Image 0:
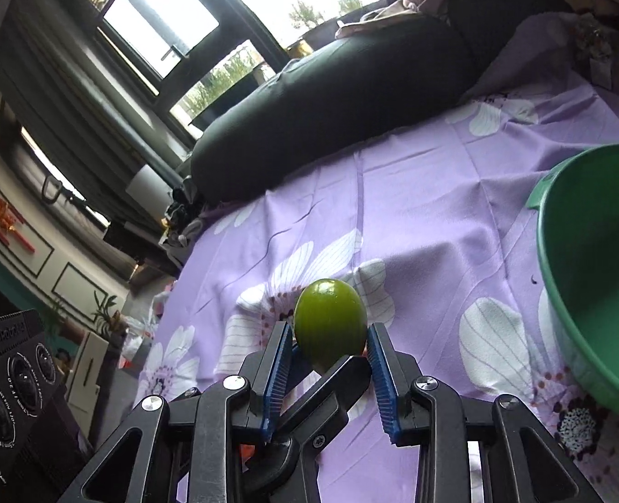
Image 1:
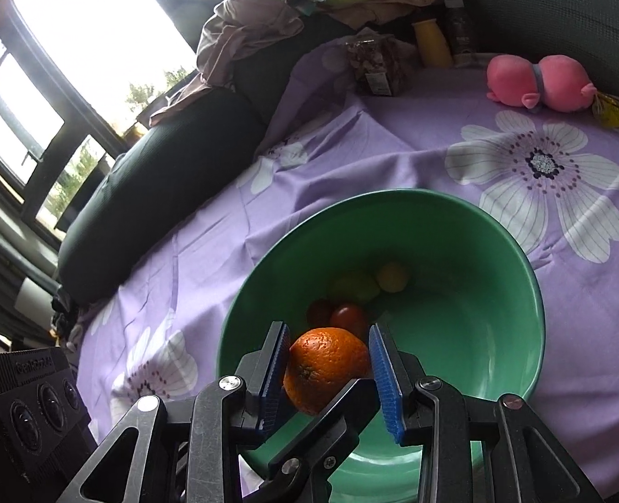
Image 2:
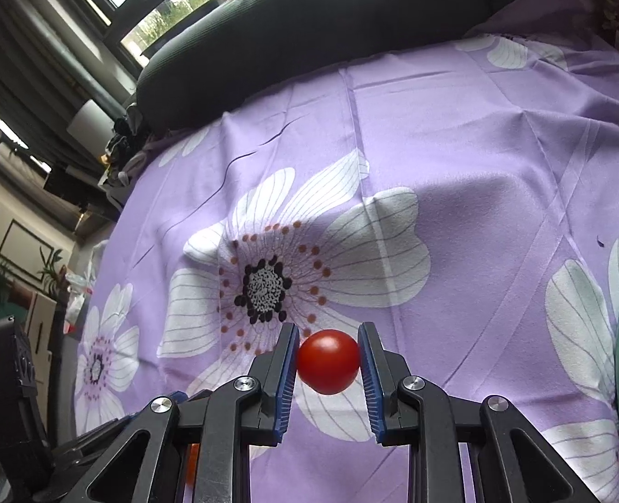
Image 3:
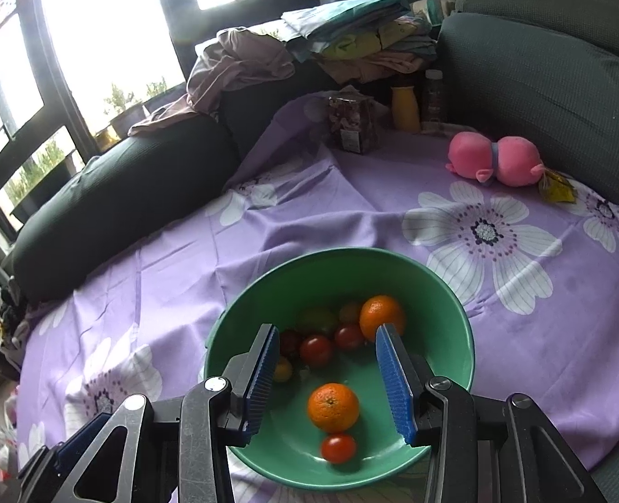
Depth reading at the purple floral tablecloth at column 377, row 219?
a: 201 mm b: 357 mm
b: 357 mm
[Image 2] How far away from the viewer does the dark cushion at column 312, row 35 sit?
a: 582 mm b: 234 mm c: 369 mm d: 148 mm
c: 369 mm
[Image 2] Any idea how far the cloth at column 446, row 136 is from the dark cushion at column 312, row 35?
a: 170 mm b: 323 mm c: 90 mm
b: 323 mm
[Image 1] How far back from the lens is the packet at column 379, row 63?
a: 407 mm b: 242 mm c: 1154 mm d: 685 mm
a: 407 mm
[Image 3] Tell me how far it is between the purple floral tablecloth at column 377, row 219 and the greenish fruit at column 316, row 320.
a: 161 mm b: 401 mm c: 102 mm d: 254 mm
a: 161 mm
